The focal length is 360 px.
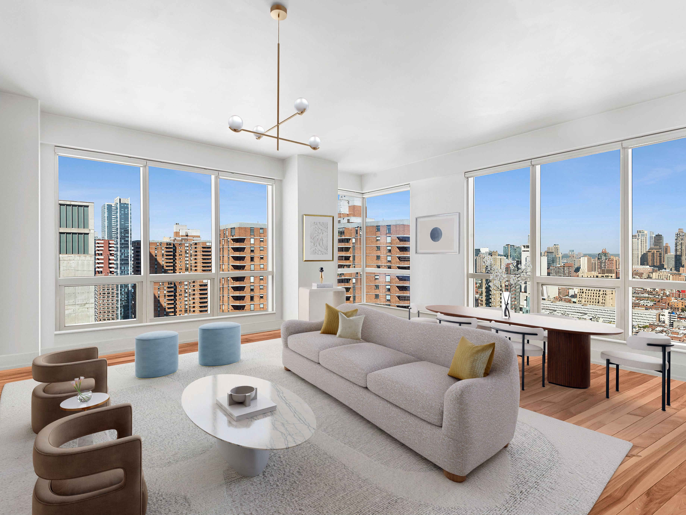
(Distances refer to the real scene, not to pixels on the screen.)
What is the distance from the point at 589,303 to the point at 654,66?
9.13 feet

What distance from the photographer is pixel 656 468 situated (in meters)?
2.27

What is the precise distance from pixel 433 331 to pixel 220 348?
2563 mm

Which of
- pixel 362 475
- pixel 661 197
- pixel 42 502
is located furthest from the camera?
pixel 661 197

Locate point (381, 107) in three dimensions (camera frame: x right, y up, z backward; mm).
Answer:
(453, 1788, -4293)

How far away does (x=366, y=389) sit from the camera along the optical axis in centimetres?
279

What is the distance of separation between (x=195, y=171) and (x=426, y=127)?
363 centimetres

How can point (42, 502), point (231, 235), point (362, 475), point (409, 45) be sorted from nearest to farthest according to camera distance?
1. point (42, 502)
2. point (362, 475)
3. point (409, 45)
4. point (231, 235)

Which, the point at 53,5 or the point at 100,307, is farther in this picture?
the point at 100,307

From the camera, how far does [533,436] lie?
8.62 ft

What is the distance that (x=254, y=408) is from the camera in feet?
7.11

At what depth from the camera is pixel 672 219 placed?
13.5 ft

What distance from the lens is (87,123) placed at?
4.70 meters

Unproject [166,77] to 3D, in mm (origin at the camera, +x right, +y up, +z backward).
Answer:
(-1750, 1775, -3512)

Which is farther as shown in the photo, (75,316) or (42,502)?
(75,316)

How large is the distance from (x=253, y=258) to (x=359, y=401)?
4098 millimetres

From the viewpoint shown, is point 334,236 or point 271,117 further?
point 334,236

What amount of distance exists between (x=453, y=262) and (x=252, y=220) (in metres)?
3.62

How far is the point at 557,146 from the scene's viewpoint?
4.84 metres

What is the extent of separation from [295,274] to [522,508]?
4.90 m

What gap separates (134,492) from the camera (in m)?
1.63

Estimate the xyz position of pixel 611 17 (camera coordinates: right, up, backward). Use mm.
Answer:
(1943, 1735, -2625)

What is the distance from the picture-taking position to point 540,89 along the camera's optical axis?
12.3 ft
